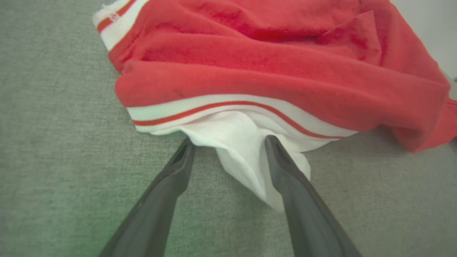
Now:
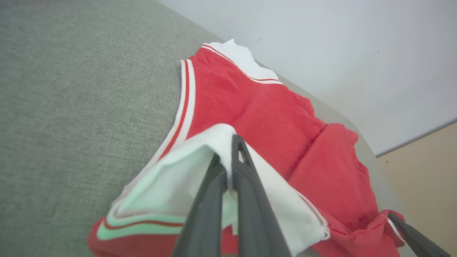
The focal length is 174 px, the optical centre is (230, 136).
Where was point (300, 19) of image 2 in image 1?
out of view
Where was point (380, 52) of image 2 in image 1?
out of view
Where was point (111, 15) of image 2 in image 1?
out of view
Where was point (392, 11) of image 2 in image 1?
out of view
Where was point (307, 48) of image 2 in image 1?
out of view
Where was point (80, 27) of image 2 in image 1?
out of view
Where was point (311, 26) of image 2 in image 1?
out of view
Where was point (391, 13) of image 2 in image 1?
out of view
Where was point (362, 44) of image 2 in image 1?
out of view
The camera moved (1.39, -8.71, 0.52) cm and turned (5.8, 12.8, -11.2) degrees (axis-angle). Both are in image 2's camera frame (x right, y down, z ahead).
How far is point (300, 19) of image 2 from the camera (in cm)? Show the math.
Same point in image 1: out of view, so can't triangulate
Depth by eye ≈ 48.2 cm
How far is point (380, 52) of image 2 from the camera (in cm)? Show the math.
Same point in image 1: out of view, so can't triangulate
Depth by eye ≈ 58.2 cm
